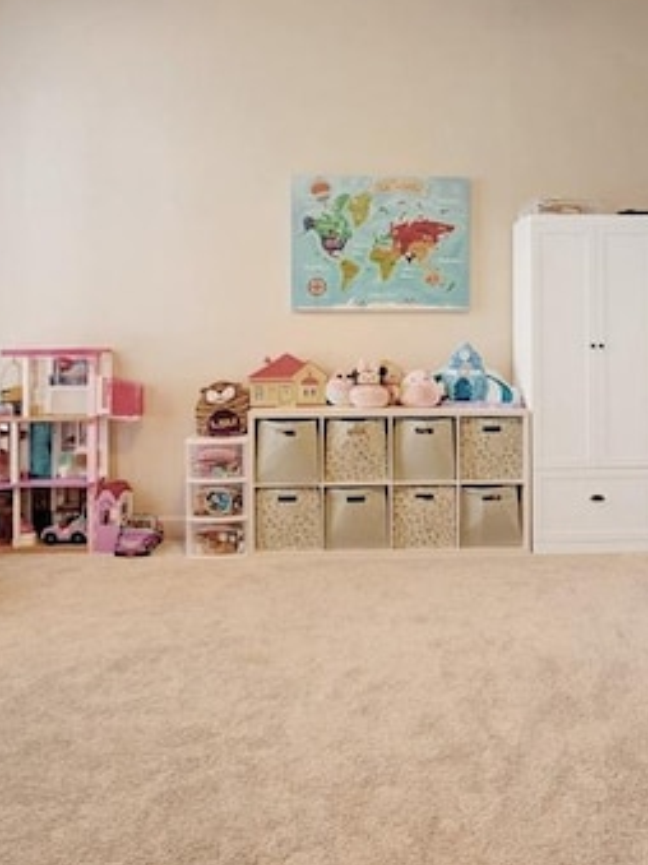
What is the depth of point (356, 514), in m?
3.510
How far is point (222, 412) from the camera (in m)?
3.553
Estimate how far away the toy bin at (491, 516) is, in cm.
351.8
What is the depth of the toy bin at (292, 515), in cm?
349.8
